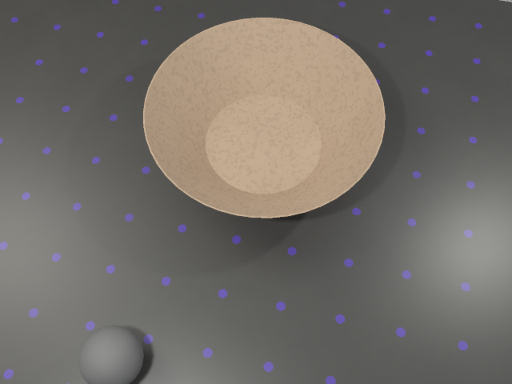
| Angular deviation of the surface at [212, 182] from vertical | 41 deg |
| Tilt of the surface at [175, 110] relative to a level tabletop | 49 deg |
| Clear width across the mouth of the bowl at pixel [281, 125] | 10 in |
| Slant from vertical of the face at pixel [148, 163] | 90 deg |
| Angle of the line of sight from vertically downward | 27 deg |
